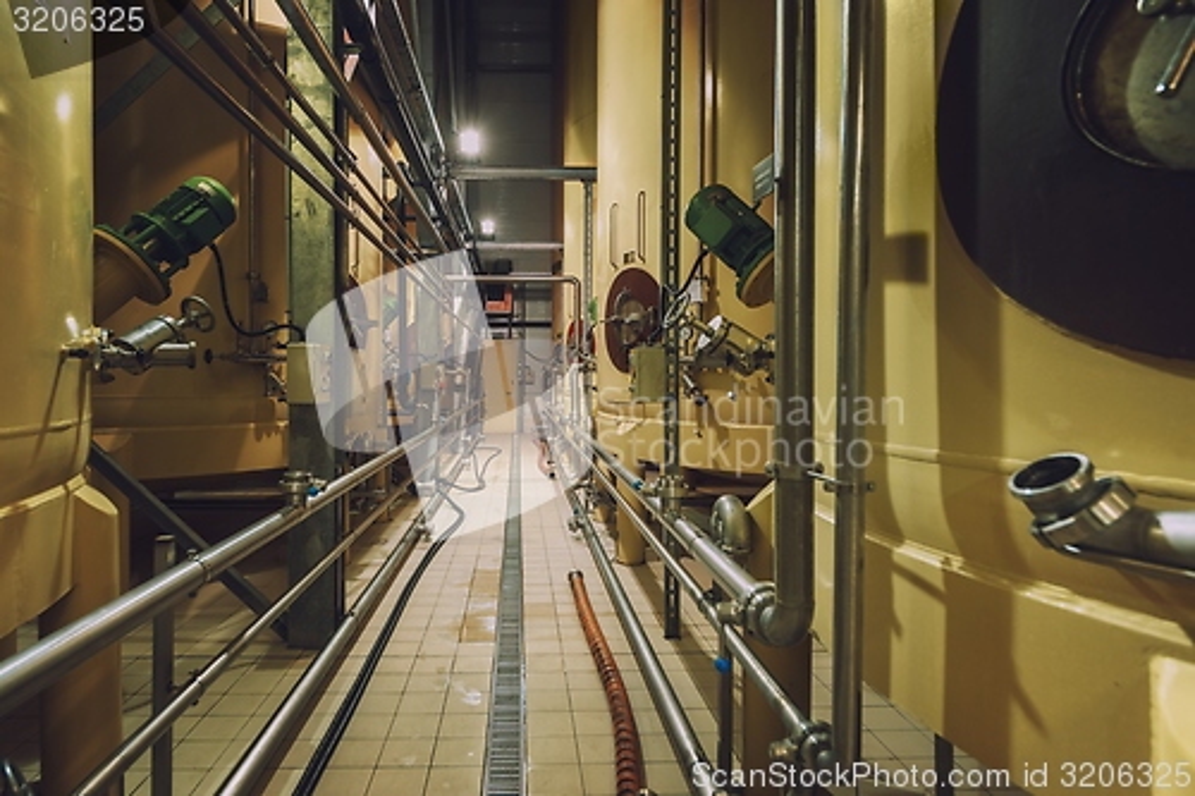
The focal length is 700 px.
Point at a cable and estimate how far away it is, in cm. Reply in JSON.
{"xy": [228, 307], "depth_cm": 382.5}
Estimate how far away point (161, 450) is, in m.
3.921
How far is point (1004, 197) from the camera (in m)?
1.433
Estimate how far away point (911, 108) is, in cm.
161.5
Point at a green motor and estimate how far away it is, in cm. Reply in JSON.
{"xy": [180, 225], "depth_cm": 308.9}
